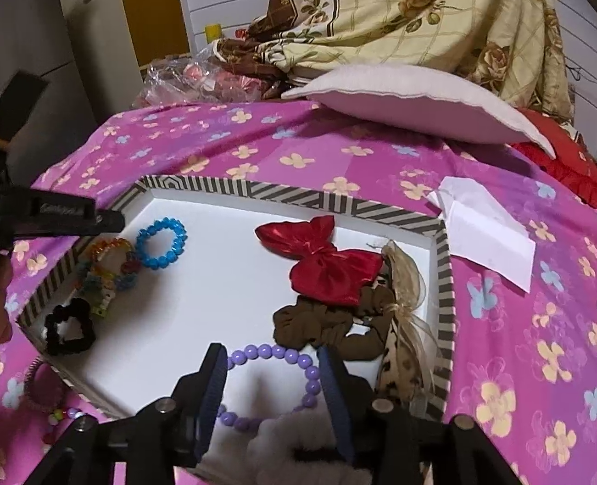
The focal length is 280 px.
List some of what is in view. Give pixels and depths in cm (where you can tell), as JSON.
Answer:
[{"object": "pillow", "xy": [401, 99], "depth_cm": 33.8}, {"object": "white fluffy scrunchie", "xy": [309, 475], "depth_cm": 8.8}, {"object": "red bow", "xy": [323, 264], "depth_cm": 19.6}, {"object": "purple bead bracelet", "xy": [265, 351]}, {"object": "striped box tray", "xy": [296, 192], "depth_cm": 25.5}, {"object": "white paper", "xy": [484, 236], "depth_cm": 23.2}]

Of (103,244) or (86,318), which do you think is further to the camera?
(103,244)

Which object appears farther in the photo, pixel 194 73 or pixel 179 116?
pixel 194 73

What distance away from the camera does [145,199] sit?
0.310m

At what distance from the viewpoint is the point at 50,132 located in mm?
829

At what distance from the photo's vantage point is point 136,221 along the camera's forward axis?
0.961 feet

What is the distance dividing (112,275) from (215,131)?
0.361 m

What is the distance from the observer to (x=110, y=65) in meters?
1.077

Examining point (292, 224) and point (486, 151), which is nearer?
point (292, 224)

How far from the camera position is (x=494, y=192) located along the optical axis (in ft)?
1.014

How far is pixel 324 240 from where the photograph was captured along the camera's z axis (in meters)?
0.230

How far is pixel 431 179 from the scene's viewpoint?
340mm

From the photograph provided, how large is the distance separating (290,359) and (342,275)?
6.5cm

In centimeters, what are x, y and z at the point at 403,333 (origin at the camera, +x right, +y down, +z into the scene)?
(6.0, 5.0, 14.6)

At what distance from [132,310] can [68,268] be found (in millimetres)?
99

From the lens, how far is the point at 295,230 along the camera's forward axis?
0.777 feet

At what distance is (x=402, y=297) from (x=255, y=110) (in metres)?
0.527

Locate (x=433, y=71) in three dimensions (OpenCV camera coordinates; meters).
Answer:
(0.229, -0.291, 0.366)
